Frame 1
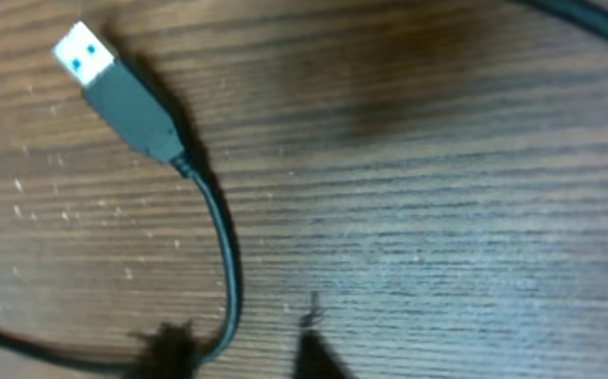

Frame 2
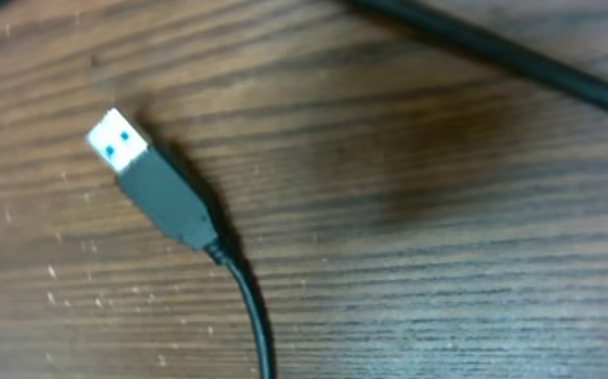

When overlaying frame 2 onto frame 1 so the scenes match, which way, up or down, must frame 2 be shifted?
Up
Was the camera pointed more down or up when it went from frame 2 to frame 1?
Down
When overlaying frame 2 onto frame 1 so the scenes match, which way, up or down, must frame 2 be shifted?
Up
